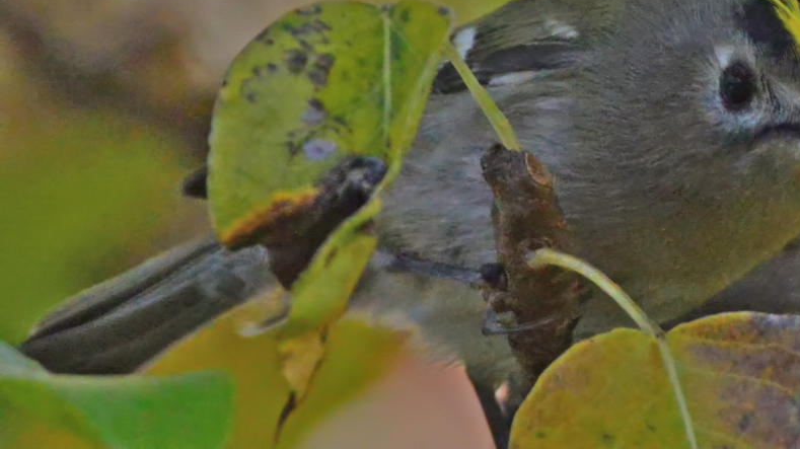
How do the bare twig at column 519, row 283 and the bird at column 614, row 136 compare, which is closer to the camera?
The bare twig
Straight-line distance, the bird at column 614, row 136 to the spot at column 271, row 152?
~6.5 cm
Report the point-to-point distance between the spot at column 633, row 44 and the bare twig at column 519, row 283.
~6.1 cm
